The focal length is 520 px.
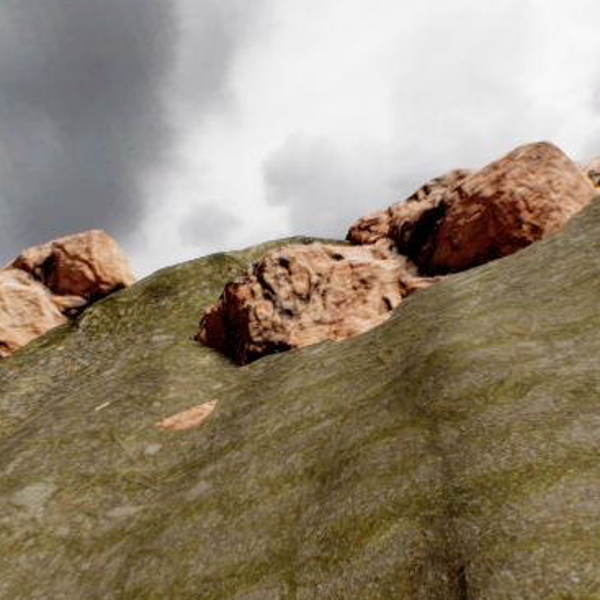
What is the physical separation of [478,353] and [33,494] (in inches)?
684

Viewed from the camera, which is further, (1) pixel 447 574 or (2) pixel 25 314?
(2) pixel 25 314

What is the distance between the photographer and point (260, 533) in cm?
1158

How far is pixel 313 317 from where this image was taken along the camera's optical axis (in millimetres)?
29225

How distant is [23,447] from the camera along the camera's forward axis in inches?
1011

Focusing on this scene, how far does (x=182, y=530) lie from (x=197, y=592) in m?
3.14

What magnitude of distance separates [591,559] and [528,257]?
1789 centimetres

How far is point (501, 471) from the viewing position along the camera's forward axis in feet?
29.8

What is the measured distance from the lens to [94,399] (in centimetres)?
2987

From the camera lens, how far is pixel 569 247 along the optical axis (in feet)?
67.1

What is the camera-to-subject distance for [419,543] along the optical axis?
8273 millimetres

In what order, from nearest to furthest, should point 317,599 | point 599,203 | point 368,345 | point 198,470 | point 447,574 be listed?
point 447,574
point 317,599
point 198,470
point 368,345
point 599,203

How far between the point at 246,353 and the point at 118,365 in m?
12.2

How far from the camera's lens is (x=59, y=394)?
119ft

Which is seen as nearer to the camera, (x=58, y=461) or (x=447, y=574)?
(x=447, y=574)

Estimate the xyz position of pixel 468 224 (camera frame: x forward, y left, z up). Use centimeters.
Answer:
(2739, -858, 361)

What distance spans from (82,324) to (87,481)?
32.6 meters

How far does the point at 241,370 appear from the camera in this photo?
92.5ft

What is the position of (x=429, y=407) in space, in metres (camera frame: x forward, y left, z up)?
(12.52, -3.16, -2.70)

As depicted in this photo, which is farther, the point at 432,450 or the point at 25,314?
the point at 25,314

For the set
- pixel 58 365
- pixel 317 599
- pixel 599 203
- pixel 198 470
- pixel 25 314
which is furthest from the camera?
pixel 25 314

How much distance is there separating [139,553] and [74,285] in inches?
1998

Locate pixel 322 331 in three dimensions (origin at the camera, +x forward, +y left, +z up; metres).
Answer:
(27.46, -1.20, -1.80)
